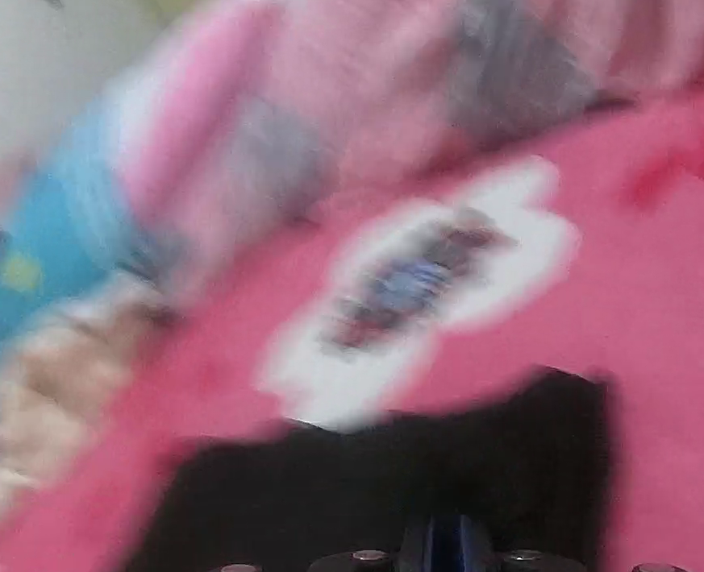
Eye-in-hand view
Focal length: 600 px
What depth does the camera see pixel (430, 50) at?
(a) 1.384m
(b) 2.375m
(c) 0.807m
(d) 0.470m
d
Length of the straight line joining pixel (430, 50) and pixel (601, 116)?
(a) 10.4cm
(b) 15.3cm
b
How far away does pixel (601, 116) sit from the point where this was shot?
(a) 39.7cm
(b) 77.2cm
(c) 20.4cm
a
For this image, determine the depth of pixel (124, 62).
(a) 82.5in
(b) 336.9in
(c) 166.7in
a
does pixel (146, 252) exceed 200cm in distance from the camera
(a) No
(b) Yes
a
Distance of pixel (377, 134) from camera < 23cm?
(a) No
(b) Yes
a
